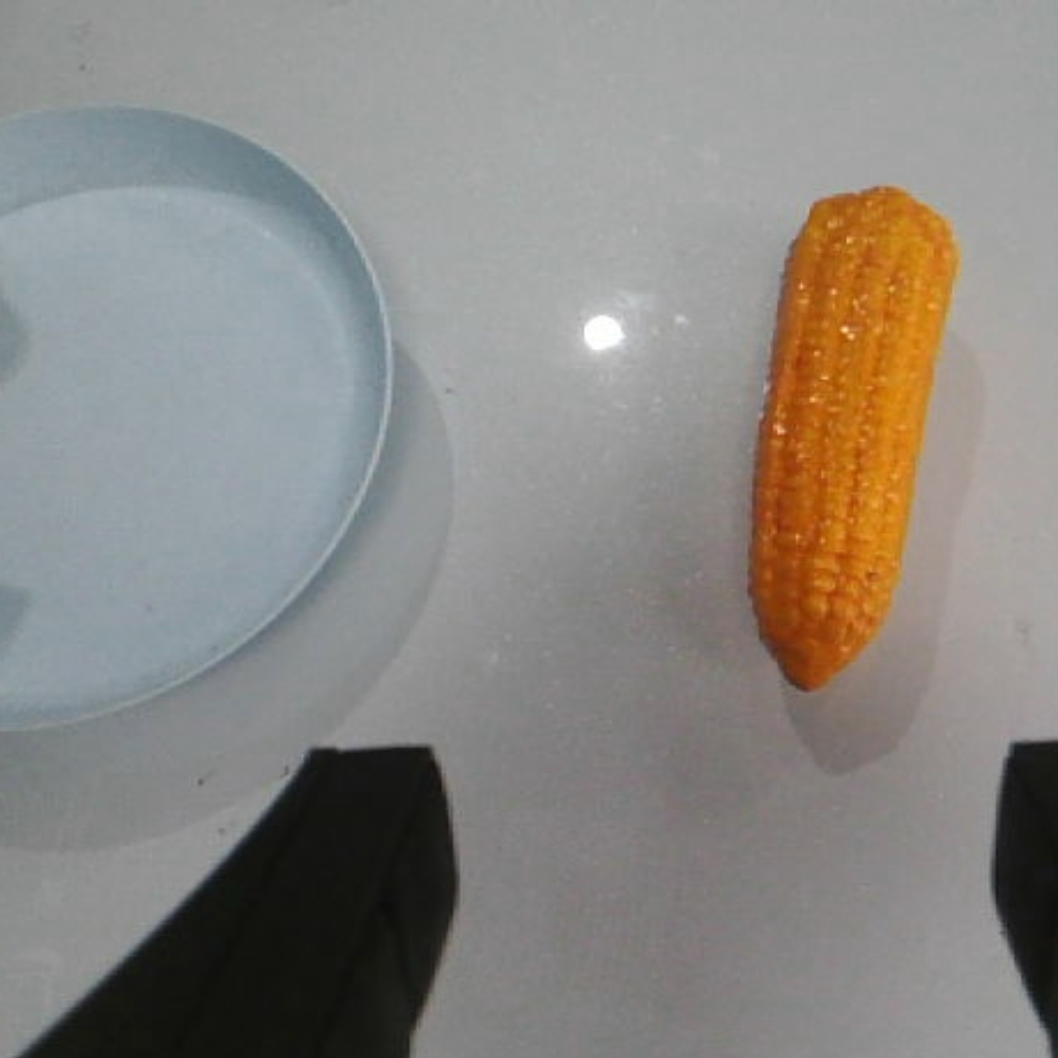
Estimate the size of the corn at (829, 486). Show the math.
True size ~ 13.4 cm
Edge pixels: (793, 682), (886, 187)
Size in pixels = sqrt((886 - 793)**2 + (682 - 187)**2) = 504 px
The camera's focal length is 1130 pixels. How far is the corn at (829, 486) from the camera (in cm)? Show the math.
Distance = focal length * true size / size in pixels = 1130 * 13.4 / 504 = 30.0 cm
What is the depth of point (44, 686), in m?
0.321
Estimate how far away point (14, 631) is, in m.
0.328
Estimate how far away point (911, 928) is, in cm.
27.7
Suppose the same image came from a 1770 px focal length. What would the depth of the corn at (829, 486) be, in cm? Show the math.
Distance = focal length * true size / size in pixels = 1770 * 13.4 / 504 = 47.1 cm
